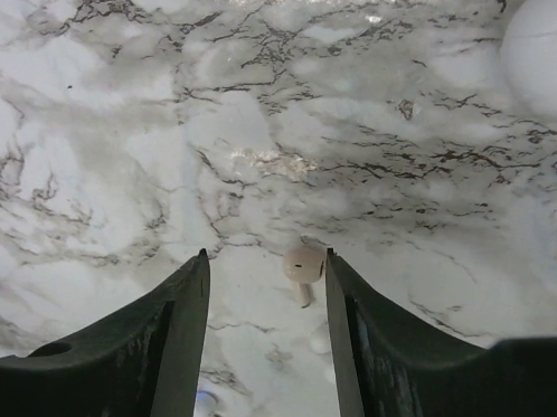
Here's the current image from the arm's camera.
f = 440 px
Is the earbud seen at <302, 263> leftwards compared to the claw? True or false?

False

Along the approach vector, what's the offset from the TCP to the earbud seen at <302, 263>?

25 millimetres

